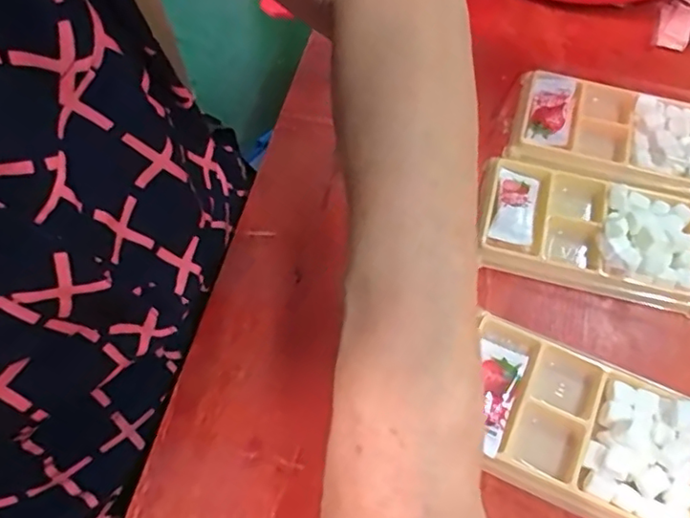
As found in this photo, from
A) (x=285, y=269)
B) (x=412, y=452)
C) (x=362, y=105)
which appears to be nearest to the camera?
(x=412, y=452)

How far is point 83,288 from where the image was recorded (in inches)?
9.51

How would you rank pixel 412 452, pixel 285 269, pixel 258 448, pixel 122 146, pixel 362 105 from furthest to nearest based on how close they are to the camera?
pixel 285 269 > pixel 258 448 > pixel 122 146 > pixel 362 105 > pixel 412 452

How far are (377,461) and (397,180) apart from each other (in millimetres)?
96

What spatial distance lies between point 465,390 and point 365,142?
0.323 ft

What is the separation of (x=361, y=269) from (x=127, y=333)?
0.136 metres

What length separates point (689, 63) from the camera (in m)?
0.406

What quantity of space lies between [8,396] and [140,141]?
117 mm

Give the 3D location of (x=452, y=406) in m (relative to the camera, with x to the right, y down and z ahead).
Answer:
(0.034, 0.046, 0.180)

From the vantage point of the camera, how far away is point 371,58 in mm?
224

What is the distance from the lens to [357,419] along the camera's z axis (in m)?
0.188

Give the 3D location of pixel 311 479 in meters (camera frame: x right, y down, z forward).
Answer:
(-0.016, 0.107, 0.284)

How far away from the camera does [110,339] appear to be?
0.280 metres

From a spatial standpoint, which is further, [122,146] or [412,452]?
[122,146]

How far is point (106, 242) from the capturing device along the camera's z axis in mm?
260

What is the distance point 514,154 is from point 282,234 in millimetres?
156

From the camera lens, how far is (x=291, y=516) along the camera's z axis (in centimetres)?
27.7

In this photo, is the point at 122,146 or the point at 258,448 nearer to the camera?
the point at 122,146

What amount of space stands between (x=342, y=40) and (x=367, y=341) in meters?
0.122

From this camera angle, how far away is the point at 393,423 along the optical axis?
18.2cm

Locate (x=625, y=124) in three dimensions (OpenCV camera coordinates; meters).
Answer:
(0.183, -0.088, 0.368)

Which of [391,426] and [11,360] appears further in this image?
[11,360]

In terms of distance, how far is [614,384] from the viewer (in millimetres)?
287
